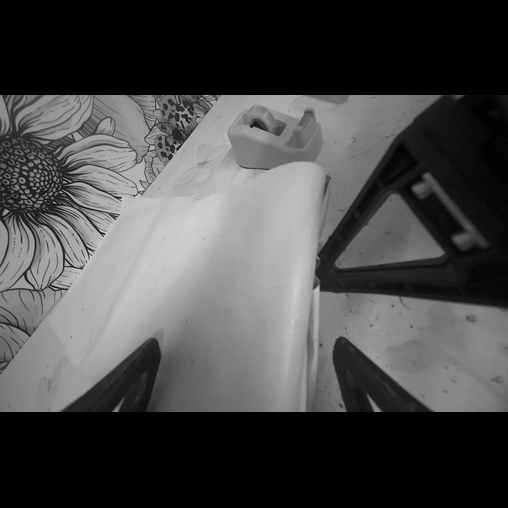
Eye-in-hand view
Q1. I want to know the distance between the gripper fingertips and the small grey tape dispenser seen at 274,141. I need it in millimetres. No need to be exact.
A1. Roughly 214 millimeters

